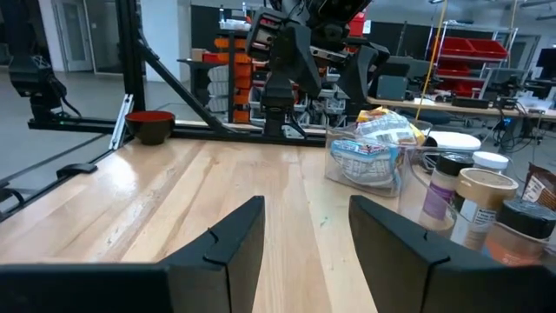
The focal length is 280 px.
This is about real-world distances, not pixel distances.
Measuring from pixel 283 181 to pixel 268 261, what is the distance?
226 mm

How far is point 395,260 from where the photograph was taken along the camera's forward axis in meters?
0.072

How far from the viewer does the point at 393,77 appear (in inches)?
90.48

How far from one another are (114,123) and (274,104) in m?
0.439

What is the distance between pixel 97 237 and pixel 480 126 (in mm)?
5111

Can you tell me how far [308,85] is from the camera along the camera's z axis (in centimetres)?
29.5

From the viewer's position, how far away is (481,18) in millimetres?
4997

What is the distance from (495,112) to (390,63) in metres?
0.963

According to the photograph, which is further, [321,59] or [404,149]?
[404,149]

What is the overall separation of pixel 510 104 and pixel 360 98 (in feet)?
9.237

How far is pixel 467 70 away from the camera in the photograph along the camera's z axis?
4824 mm

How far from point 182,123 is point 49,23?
20.115 ft

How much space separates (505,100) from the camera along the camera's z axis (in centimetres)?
241.8

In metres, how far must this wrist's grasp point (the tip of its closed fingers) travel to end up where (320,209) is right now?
0.361

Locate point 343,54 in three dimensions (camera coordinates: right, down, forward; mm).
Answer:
(79, -131, 353)

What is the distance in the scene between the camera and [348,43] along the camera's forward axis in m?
0.354

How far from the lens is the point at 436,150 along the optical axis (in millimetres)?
462

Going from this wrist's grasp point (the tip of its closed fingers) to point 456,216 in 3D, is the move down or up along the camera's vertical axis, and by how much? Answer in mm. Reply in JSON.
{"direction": "down", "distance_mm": 50}

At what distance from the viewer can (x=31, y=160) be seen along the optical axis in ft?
8.265

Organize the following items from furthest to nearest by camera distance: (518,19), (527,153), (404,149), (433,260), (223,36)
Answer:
1. (518,19)
2. (527,153)
3. (223,36)
4. (404,149)
5. (433,260)

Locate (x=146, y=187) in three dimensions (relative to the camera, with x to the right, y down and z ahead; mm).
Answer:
(-231, 49, 484)

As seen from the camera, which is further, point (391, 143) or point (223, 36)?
point (223, 36)

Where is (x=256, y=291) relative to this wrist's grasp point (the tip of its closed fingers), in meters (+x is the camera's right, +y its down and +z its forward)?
(-0.036, 0.121, 0.187)

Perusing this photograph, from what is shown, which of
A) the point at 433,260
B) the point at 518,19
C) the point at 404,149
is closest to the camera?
the point at 433,260

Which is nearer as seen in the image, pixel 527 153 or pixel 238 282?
pixel 238 282

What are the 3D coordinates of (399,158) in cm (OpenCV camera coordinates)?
(20.3, 0.0, 48.3)

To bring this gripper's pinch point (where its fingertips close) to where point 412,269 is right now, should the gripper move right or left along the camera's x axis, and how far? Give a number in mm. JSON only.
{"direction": "right", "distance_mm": 20}
